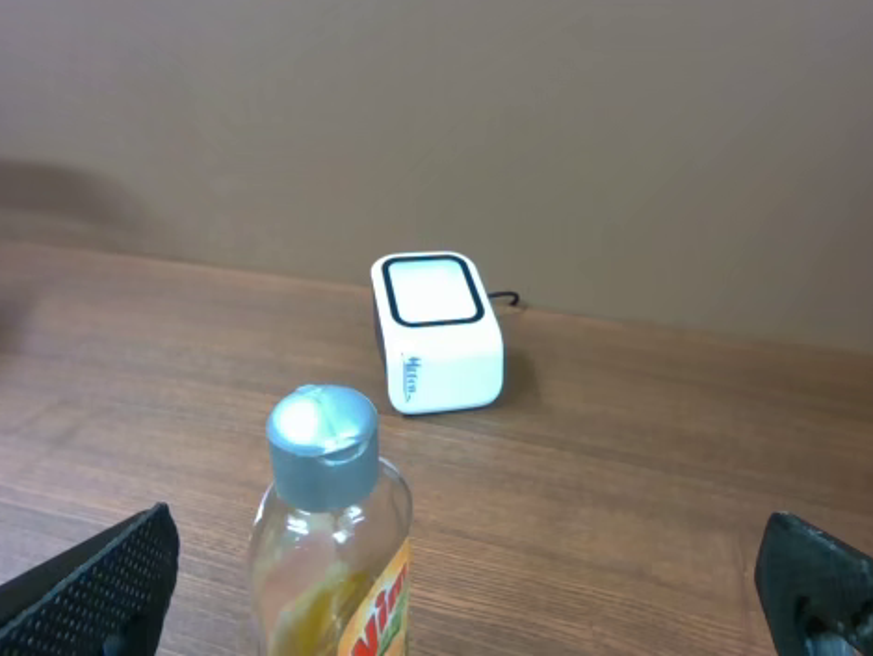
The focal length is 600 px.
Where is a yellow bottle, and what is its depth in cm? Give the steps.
Location: (331, 552)
Edge pixels: (256, 519), (408, 524)
Size in pixels = √((408 − 256)² + (524 − 519)²) = 152 px
Actual size ≈ 4.7 cm
Depth = focal length × actual size ÷ size in pixels = 600 × 4.7 ÷ 152 = 18.6 cm
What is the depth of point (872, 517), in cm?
37.5
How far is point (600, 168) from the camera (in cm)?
56.8
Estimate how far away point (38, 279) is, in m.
0.664
